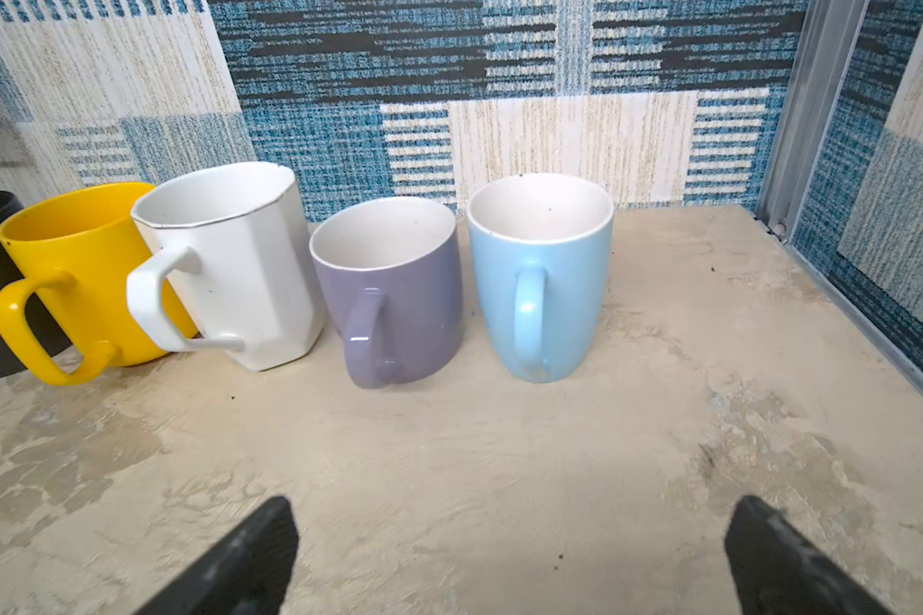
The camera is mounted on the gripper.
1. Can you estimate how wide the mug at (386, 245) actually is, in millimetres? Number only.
77
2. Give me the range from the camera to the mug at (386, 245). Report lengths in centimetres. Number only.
31.1
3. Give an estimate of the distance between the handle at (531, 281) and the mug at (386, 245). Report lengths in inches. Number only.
5.7
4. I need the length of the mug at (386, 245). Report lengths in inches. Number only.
4.5
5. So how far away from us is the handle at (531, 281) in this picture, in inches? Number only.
8.1
